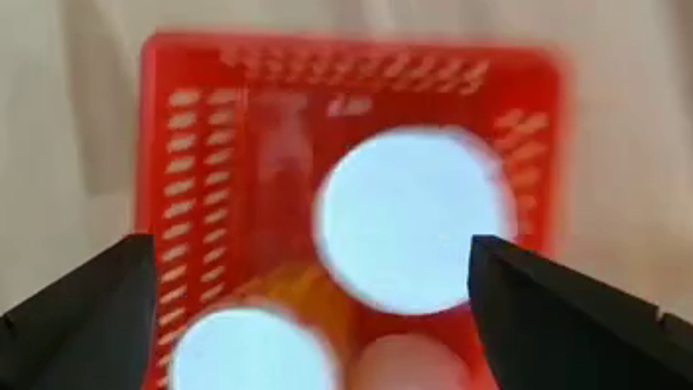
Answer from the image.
Prompt: open gripper how much for the white cap located at (x=414, y=190)?
Response: About 46 mm.

Prompt: For this image, determine the depth of the red slatted plastic basket.
Response: Depth: 183 mm.

Prompt: Straight-line distance, the red slatted plastic basket located at (x=501, y=101) to the white cap located at (x=414, y=190)?
Response: Estimated: 50 mm.

